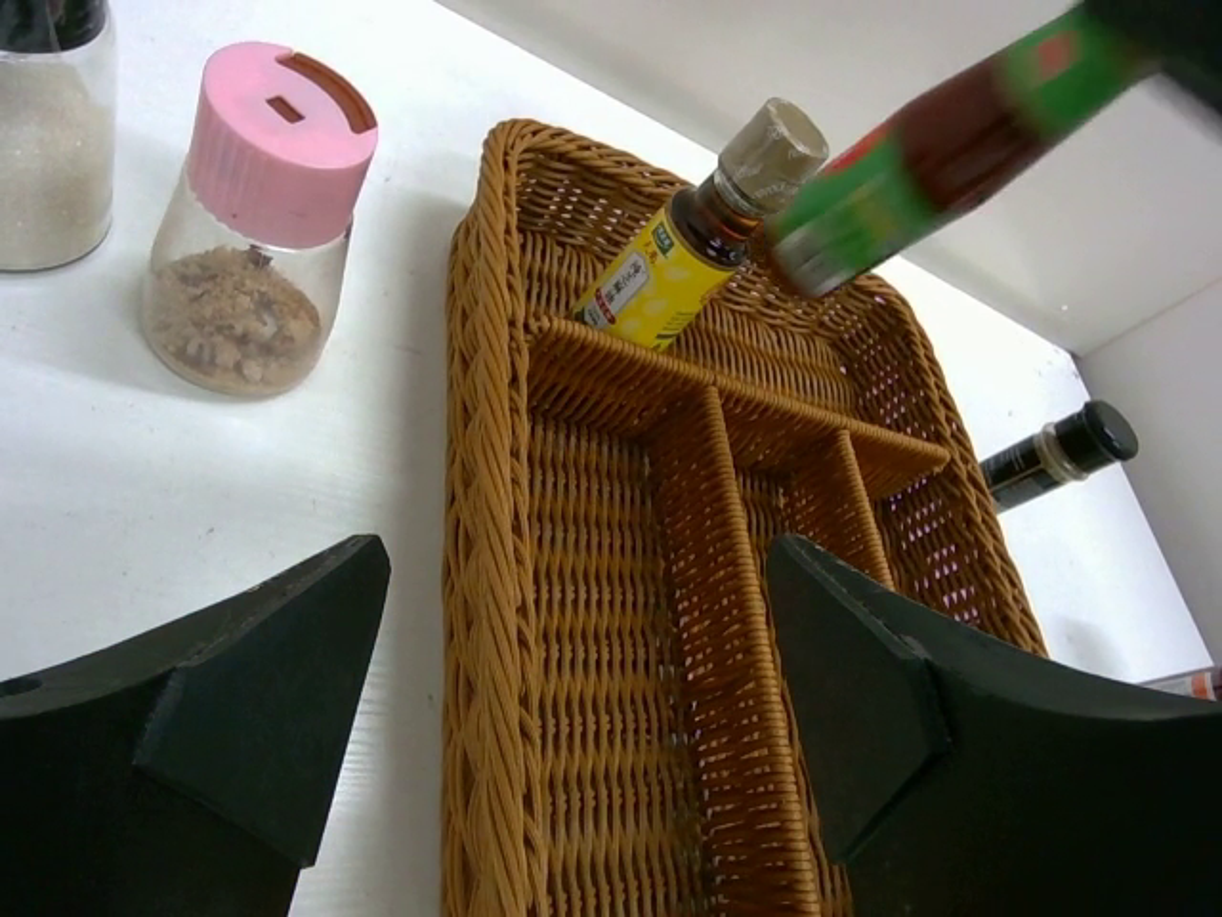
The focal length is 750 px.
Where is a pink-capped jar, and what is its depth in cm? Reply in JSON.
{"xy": [249, 258], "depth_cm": 21.9}
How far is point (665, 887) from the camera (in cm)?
26.1
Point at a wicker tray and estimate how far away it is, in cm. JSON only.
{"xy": [625, 772], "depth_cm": 27.2}
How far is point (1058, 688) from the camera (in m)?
0.069
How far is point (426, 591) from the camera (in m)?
0.273
